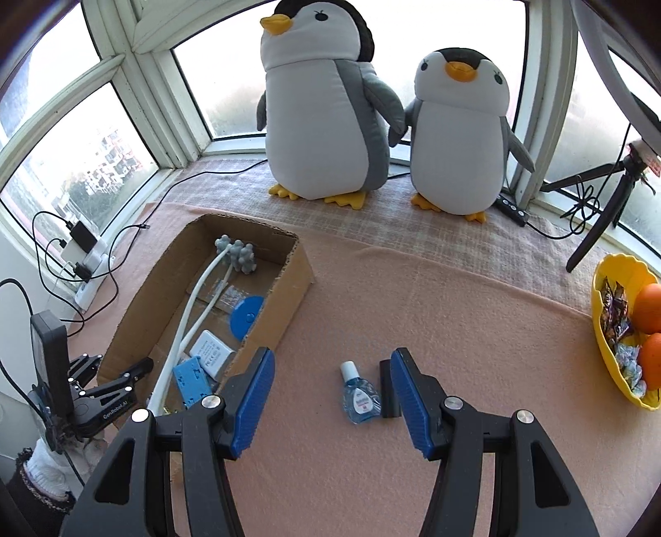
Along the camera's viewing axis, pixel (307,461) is 18.7 centimeters out.
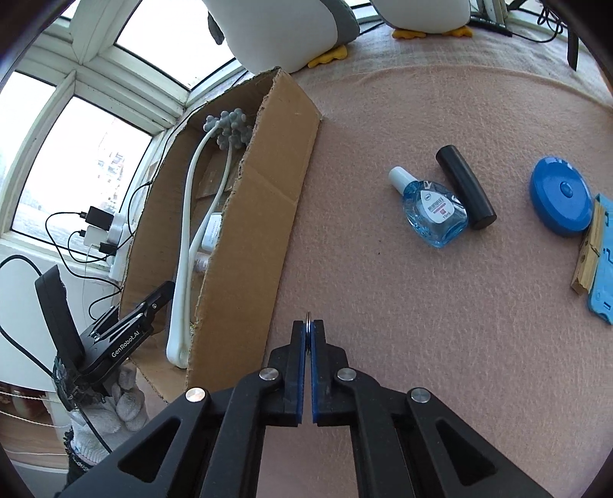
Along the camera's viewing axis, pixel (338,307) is 14.2 centimeters out.
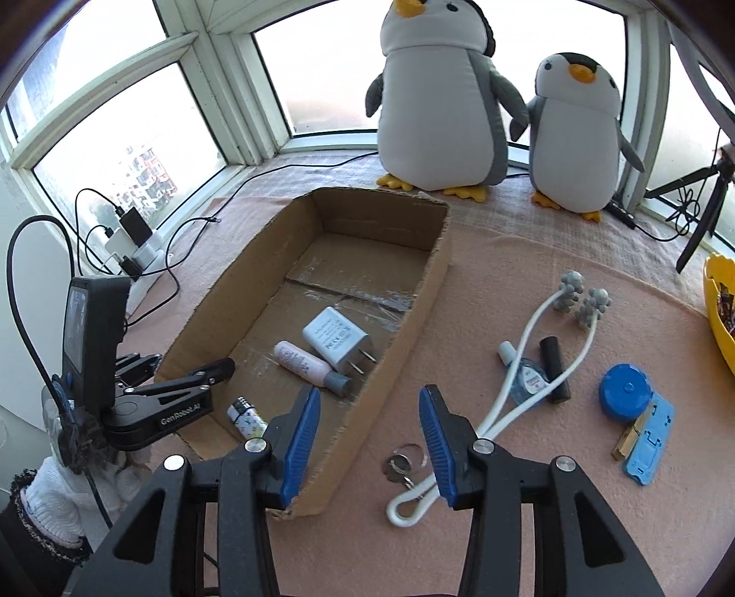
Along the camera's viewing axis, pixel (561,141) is 21.8 centimeters out.
